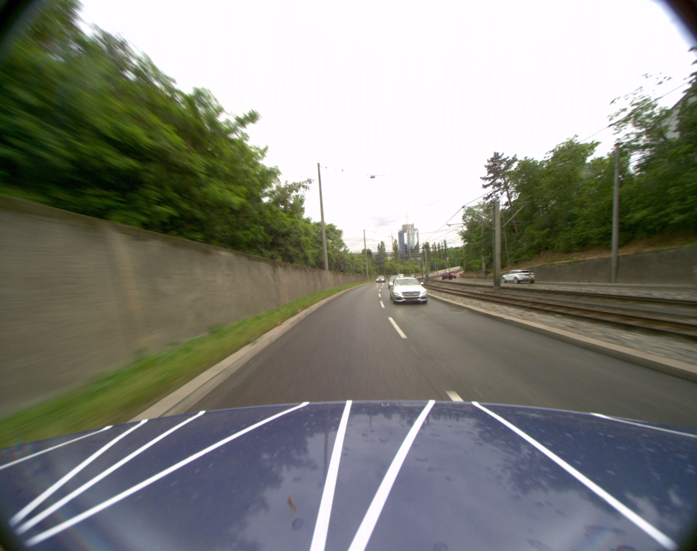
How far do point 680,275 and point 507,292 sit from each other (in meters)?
11.9

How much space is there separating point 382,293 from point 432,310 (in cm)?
1057

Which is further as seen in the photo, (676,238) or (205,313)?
(676,238)

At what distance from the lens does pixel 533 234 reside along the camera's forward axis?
1364 inches

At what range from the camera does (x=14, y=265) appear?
8.97 ft

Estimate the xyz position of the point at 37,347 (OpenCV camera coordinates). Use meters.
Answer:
(-3.58, 0.79, 2.81)

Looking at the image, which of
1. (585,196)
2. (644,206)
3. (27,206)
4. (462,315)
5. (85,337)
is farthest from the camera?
(585,196)

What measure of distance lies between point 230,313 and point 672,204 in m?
30.0

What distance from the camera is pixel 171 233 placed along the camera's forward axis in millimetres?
7881

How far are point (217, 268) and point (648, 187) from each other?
103 feet

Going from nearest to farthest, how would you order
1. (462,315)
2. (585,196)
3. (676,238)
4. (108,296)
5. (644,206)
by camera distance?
(108,296)
(462,315)
(676,238)
(644,206)
(585,196)

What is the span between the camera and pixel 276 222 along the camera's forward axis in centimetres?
1396

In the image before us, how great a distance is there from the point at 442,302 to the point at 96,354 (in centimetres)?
1302

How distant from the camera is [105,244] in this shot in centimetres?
379

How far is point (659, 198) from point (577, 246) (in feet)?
31.0

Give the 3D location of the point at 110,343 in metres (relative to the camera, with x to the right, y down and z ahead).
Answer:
(-3.54, 0.96, 3.63)

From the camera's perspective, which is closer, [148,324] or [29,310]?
[29,310]

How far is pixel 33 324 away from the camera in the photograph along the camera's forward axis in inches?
110

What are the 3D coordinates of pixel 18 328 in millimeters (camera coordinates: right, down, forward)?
(-3616, 552, 2671)

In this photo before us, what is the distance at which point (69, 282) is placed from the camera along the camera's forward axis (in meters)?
3.23

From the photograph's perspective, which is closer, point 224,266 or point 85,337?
point 85,337

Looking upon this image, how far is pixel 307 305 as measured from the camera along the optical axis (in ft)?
38.9

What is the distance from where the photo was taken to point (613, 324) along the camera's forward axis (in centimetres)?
668
